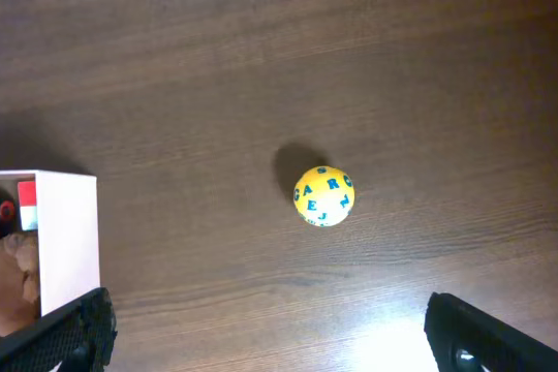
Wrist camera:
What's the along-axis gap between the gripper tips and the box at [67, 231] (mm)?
Around 213 mm to go.
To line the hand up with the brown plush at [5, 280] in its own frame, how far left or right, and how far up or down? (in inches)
It's 10.4 in left and 5.8 in down.
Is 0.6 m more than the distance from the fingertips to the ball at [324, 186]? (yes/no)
Yes
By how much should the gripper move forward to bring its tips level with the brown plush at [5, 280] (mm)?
Roughly 182 mm ahead of the tips.
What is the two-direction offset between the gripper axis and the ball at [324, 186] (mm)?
The gripper should go 49 mm right and 73 mm down.
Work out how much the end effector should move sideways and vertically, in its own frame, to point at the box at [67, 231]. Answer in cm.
To center the box at [67, 231] on the tool axis, the gripper moves 21.1 cm left and 11.2 cm down.
